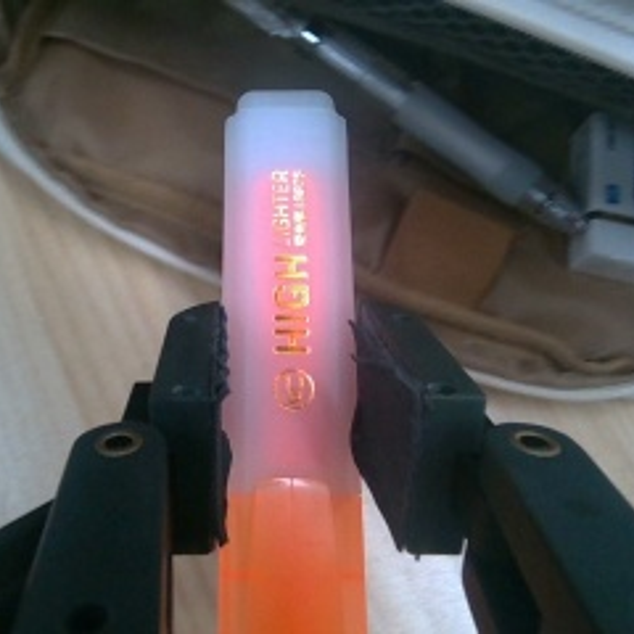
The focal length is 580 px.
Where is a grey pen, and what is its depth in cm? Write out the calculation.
Pixel: (511, 178)
Edge pixels: (400, 122), (425, 88)
Apparent size = √((425 - 400)² + (122 - 88)²) = 42 px
Actual size ≈ 1.1 cm
Depth = focal length × actual size / apparent size = 580 × 1.1 / 42 = 15.2 cm
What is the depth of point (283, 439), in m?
0.083
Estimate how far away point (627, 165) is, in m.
0.146
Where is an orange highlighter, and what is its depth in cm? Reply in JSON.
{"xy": [291, 556], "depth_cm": 7.6}
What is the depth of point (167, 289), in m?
0.155
